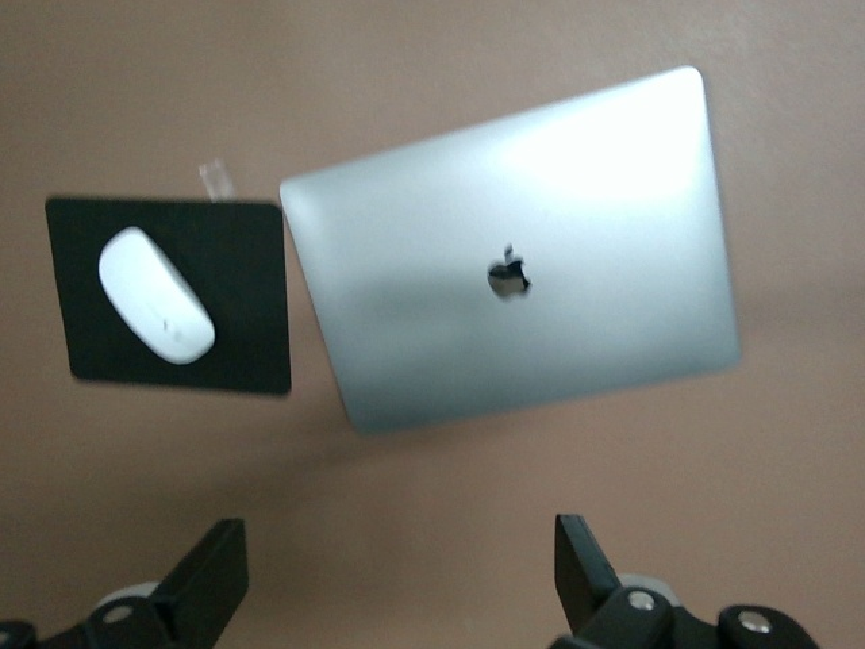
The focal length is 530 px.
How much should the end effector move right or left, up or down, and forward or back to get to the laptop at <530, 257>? Roughly 0.078 m to the right, 0.096 m up and 0.226 m forward.
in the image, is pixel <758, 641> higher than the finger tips No.
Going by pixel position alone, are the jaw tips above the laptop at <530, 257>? No.
